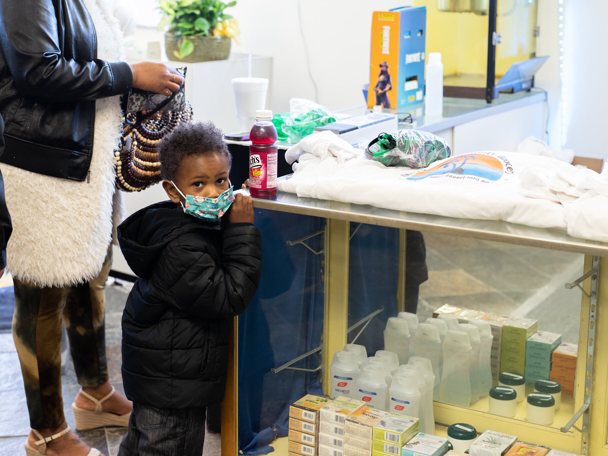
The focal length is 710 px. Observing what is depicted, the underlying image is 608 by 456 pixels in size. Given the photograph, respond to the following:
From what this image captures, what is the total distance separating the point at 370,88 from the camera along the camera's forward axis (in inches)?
104

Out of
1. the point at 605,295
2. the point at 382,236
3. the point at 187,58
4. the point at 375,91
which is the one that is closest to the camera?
the point at 605,295

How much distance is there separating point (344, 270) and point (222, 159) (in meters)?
0.52

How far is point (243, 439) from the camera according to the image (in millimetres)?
1772

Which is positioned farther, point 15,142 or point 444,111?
point 444,111

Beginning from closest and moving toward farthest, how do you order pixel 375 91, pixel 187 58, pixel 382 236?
pixel 382 236, pixel 375 91, pixel 187 58

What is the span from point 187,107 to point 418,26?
3.44ft

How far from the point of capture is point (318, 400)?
1752mm

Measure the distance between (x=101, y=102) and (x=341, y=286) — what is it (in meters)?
0.79

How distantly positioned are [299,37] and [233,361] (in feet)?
8.15

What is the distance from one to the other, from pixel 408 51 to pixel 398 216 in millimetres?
1389

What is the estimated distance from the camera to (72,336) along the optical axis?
2.24m

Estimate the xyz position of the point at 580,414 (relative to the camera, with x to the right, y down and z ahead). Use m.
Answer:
(0.60, 0.41, 1.55)

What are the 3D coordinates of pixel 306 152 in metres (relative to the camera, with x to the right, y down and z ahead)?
(0.01, -0.18, 1.72)

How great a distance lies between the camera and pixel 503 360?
1.73m

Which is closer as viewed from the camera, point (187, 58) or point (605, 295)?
point (605, 295)

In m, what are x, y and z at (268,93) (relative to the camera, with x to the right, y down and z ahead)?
(-0.19, -0.71, 3.74)

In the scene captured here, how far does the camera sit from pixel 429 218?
4.49 ft

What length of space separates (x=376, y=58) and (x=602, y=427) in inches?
60.3

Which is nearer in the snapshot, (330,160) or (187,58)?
(330,160)

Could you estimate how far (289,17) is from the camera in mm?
3738

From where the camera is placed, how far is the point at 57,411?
2.03 meters

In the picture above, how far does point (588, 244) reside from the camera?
120 cm
